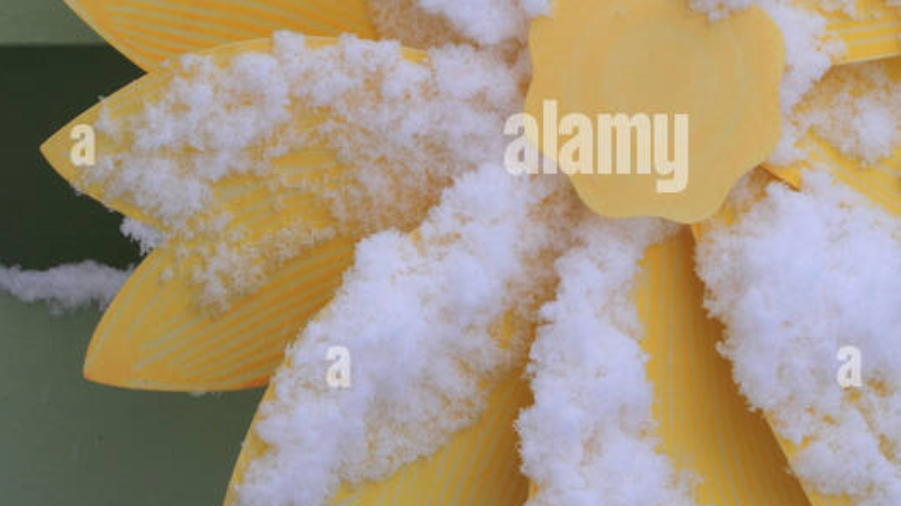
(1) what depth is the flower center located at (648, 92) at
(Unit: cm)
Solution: 70 cm
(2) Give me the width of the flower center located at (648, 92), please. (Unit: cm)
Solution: 8 cm
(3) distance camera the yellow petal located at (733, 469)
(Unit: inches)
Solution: 29 in
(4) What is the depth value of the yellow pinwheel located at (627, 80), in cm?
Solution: 70 cm
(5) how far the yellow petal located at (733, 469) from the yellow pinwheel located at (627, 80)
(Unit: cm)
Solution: 13 cm
